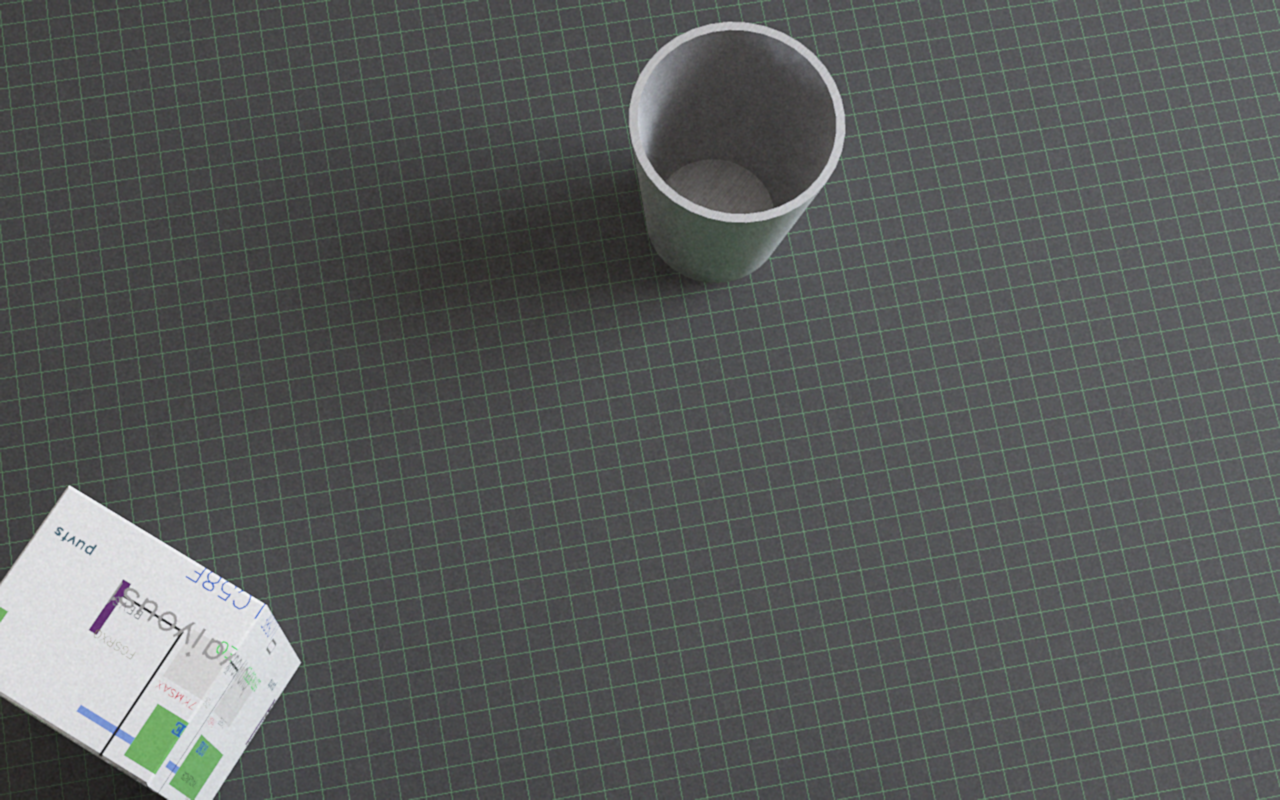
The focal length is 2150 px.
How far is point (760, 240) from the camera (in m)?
0.791
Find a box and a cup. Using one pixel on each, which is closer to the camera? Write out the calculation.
Box: at (137, 650), depth ≈ 68.6 cm
Cup: at (731, 145), depth ≈ 85.2 cm
Compare the depths: 68.6 < 85.2
Closer to the camera: box
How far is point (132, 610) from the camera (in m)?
0.690
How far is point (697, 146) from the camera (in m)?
0.852
